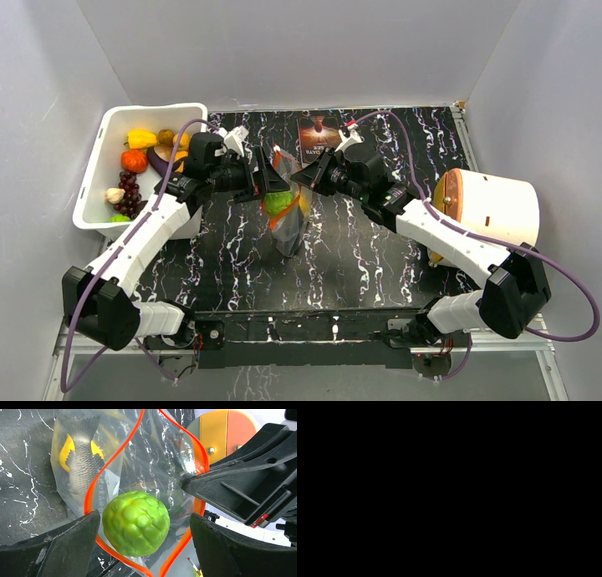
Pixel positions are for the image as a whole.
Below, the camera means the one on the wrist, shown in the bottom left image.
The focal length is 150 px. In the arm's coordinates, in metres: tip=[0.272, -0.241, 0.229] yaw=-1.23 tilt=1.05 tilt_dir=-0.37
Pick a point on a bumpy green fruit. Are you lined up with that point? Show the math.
Bumpy green fruit: pixel (135, 522)
Spot straight below the gripper: (68, 494)
Gap right in the image ≈ -0.027 m (measured in the arm's xy plane; from this camera angle, the point appears right of the landing spot)
Gap up in the image ≈ 0.002 m
Image right, in the arm's axes = (cos(yaw), sin(yaw)) = (cos(-1.23), sin(-1.23)) = (0.334, -0.942)
Image up, in the arm's axes = (-sin(yaw), cos(yaw)) = (0.942, 0.334)
Move = gap right · image right + gap up · image up = -0.027 · (0.334, -0.942) + 0.002 · (0.942, 0.334) = (-0.007, 0.026) m
Goal = tip + move = (0.272, -0.241) + (-0.007, 0.026) = (0.265, -0.215) m
Distance to move = √((-0.007)² + 0.026²) = 0.027 m
Lined up (within 0.02 m)? 0.027 ≥ 0.02, so no
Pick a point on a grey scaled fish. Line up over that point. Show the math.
Grey scaled fish: pixel (82, 461)
Spot straight below the gripper: (68, 494)
Gap right in the image ≈ 0.005 m
Gap up in the image ≈ 0.056 m
Image right, in the arm's axes = (cos(yaw), sin(yaw)) = (cos(-1.23), sin(-1.23)) = (0.334, -0.942)
Image up, in the arm's axes = (-sin(yaw), cos(yaw)) = (0.942, 0.334)
Move = gap right · image right + gap up · image up = 0.005 · (0.334, -0.942) + 0.056 · (0.942, 0.334) = (0.054, 0.014) m
Goal = tip + move = (0.272, -0.241) + (0.054, 0.014) = (0.326, -0.227) m
Distance to move = √(0.054² + 0.014²) = 0.056 m
Lined up before the move (within 0.02 m)? 0.056 ≥ 0.02, so no
